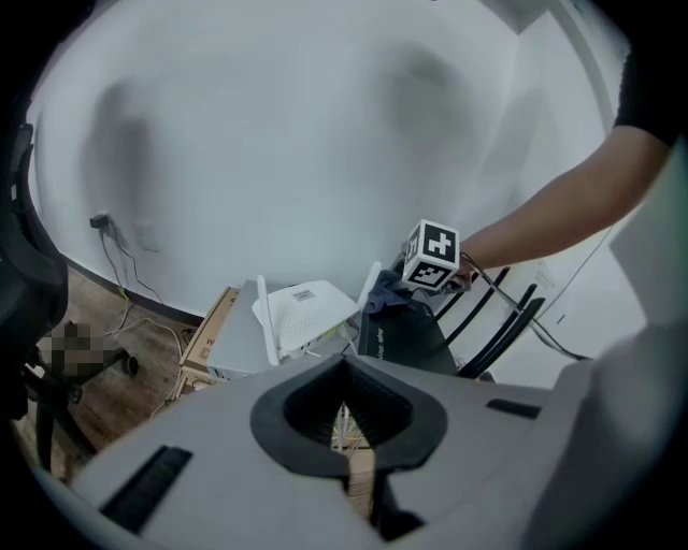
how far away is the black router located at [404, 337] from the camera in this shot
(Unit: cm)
Looks like 26.9cm.

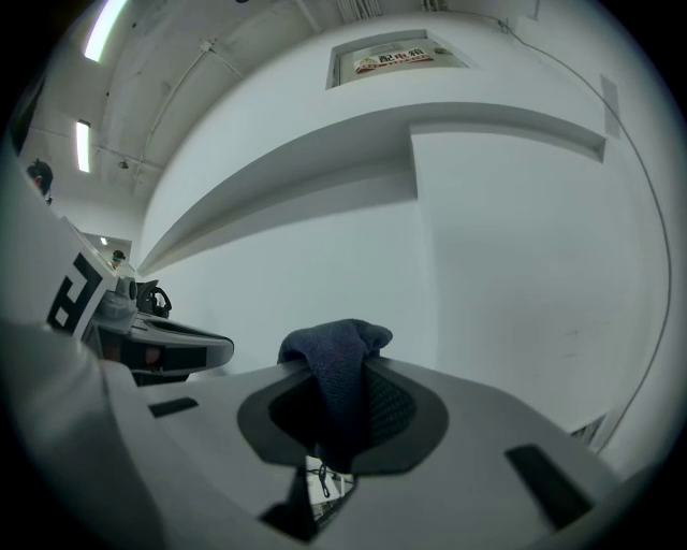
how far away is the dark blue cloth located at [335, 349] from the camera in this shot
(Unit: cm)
Looks like 8.7cm.

